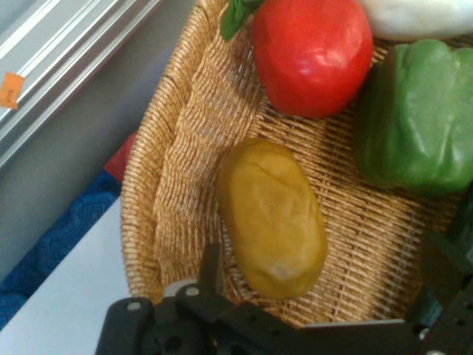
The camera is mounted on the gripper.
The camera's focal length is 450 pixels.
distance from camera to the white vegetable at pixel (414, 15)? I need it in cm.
The white vegetable at pixel (414, 15) sits about 27.5 centimeters away.

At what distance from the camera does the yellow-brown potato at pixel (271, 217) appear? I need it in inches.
It's about 8.9 inches away.

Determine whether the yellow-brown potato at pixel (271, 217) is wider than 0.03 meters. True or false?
true

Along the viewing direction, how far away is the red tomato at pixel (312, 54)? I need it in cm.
It's 24.4 centimeters away.

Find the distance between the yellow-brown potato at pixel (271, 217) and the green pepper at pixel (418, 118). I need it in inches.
Best guess: 3.5 inches.

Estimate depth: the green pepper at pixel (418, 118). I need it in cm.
Its depth is about 22.8 centimeters.

